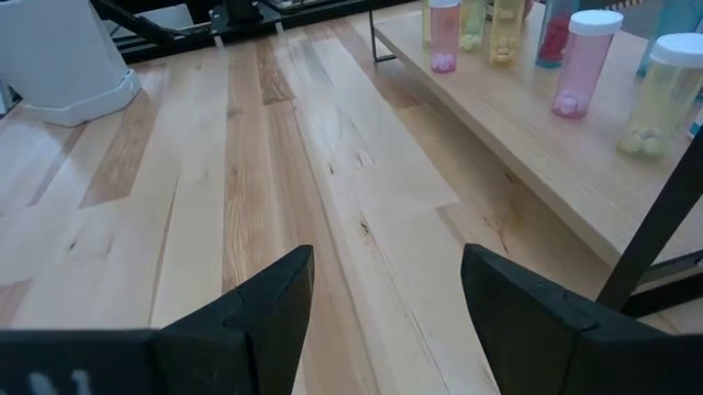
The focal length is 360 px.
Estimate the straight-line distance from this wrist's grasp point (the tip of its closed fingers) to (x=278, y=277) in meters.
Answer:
0.040

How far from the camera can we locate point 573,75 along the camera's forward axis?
9.07 inches

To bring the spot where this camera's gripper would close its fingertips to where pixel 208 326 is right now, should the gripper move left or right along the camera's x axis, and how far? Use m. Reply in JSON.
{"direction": "left", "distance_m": 0.036}

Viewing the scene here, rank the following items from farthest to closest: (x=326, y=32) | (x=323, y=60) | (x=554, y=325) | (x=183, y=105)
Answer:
(x=326, y=32), (x=323, y=60), (x=183, y=105), (x=554, y=325)

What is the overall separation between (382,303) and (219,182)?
0.193 meters

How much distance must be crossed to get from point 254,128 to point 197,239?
0.159 meters

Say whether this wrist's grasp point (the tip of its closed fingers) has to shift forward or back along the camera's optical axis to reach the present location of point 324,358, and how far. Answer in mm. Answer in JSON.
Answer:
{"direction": "forward", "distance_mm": 79}

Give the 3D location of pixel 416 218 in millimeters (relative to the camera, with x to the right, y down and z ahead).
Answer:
(43, 13, 255)

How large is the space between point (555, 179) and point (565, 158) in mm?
22

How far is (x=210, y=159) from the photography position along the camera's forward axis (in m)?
0.351

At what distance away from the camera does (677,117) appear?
18.5 centimetres

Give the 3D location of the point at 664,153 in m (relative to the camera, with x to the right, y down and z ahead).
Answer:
(0.172, -0.026, 0.198)

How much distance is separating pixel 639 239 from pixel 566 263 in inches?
2.80

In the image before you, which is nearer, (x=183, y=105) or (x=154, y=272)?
(x=154, y=272)

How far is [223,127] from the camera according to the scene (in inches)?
15.63

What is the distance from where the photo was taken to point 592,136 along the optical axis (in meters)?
0.225

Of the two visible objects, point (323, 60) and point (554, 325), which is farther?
point (323, 60)

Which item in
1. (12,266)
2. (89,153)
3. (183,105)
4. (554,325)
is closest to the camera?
(554,325)

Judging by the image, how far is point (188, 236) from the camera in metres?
0.272

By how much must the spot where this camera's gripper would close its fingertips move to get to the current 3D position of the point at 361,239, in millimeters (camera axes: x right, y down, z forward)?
(-7, 9, 138)

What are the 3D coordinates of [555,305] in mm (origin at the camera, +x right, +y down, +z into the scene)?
(37, 20, 67)

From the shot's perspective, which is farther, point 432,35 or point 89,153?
point 89,153

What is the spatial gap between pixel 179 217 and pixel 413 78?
0.300 meters

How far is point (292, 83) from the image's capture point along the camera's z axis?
46.0 cm

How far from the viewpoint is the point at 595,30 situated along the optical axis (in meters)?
0.203

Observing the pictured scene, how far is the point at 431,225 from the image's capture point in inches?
9.80

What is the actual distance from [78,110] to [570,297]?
55.7cm
